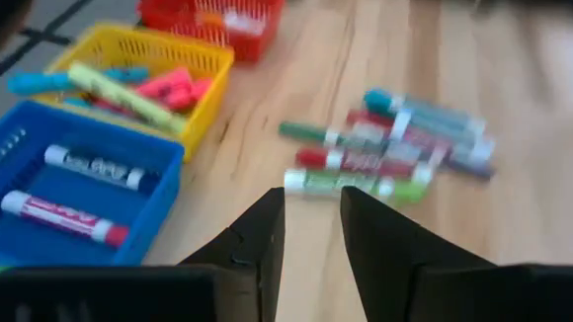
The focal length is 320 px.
Query: To drop the yellow bin near column 114, row 45 out of the shot soonest, which way should the camera pan, right or left?
Result: right
Query: With respect to the blue dry-erase marker near column 26, row 84, does a rightward slide of the gripper in the camera image move it away from it or toward it?
Result: away from it
